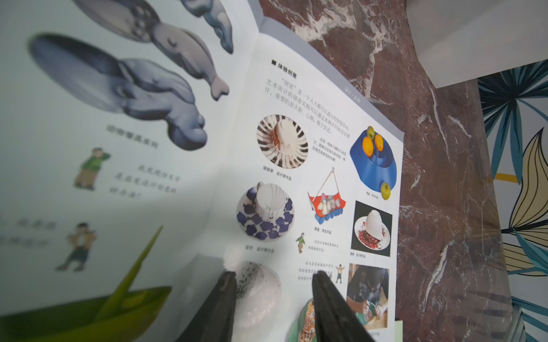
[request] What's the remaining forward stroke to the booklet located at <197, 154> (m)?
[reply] 0.025 metres.
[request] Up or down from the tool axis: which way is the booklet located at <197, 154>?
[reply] Up.
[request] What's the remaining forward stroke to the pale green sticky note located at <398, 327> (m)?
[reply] 0.033 metres.
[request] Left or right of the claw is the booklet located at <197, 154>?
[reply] Left.
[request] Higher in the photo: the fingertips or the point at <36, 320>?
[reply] The fingertips.
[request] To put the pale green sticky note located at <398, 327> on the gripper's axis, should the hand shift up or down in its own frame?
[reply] Down.
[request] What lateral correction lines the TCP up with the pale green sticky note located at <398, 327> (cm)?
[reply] Right by 11.5 centimetres.
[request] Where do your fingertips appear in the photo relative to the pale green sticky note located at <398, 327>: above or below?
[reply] Above.
